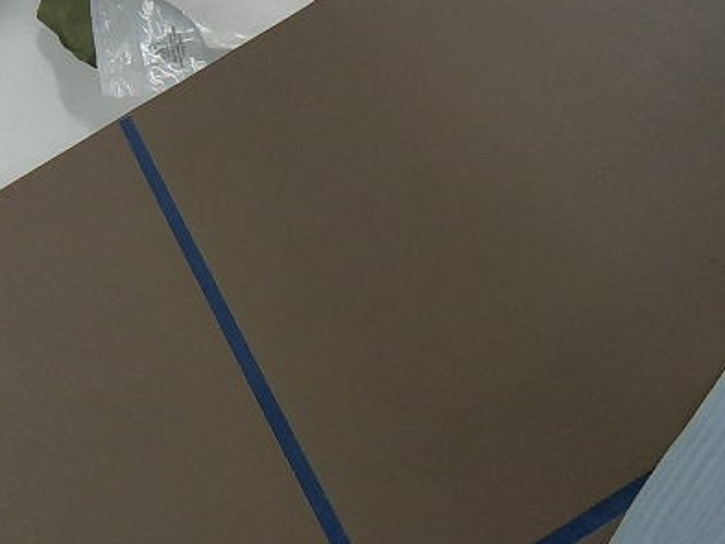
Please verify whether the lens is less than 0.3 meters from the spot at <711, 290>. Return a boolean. False
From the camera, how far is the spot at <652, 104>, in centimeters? 53.3
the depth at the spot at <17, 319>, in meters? 0.567
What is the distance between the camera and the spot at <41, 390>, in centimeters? 54.2
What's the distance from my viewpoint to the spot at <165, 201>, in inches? 22.9
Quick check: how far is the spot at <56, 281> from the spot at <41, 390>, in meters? 0.075
